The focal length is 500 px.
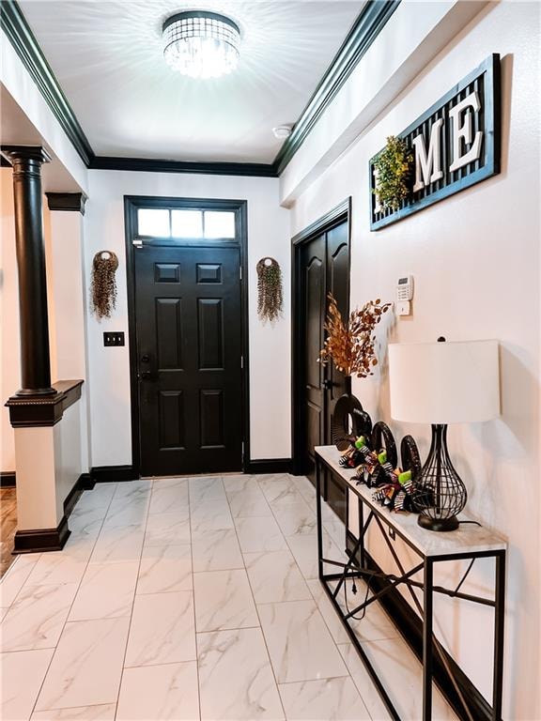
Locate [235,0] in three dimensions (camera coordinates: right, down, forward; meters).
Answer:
(-0.14, -1.48, 2.07)

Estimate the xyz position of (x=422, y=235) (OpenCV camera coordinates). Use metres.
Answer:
(0.61, -0.50, 2.03)

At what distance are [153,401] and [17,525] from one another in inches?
56.3

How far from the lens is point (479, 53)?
160 centimetres

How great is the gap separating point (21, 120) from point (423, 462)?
8.03 ft

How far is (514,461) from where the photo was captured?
4.85ft

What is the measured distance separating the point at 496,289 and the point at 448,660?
1.36 m

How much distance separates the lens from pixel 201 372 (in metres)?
4.35

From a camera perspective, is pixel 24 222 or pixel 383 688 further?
pixel 24 222

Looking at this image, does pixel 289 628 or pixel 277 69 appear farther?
pixel 277 69

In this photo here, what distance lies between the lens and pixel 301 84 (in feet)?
9.20

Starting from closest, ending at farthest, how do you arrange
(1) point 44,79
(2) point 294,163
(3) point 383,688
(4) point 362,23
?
1. (3) point 383,688
2. (4) point 362,23
3. (1) point 44,79
4. (2) point 294,163

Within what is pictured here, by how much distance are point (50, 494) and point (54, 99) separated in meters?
2.27

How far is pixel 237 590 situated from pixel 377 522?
0.79 metres

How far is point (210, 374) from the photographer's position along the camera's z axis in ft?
14.4

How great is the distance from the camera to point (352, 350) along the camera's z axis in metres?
2.45

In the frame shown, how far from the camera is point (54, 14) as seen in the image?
216cm

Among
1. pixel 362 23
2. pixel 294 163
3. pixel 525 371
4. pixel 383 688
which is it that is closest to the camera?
pixel 525 371

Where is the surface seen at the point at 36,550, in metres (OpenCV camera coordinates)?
(-1.38, 1.12, 2.97)

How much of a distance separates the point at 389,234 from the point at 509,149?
2.92ft

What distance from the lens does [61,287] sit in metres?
3.95

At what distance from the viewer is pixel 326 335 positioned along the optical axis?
361 cm

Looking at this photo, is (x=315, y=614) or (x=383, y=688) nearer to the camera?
(x=383, y=688)
